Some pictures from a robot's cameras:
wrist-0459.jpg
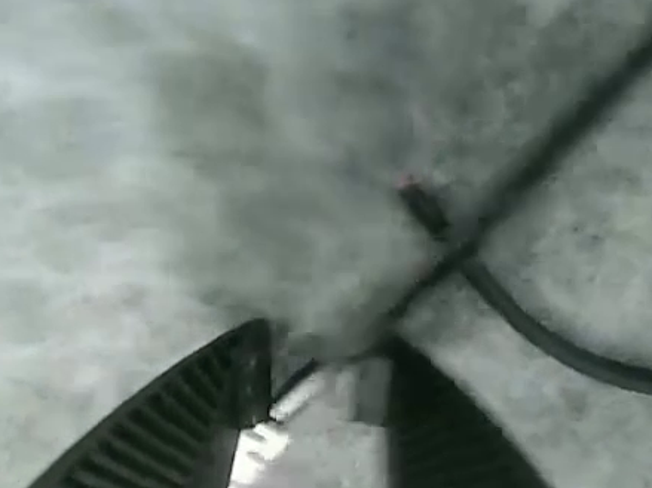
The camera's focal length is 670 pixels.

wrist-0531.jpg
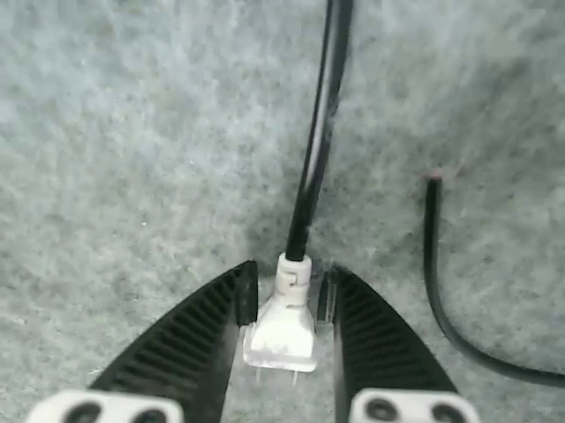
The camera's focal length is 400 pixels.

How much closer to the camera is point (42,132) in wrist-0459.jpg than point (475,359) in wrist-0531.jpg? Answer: 37 millimetres.
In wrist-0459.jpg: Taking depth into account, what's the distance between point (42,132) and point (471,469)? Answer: Around 78 millimetres.
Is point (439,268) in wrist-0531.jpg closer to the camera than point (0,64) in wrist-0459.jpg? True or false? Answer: False.
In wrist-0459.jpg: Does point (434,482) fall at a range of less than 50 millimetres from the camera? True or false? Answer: False.
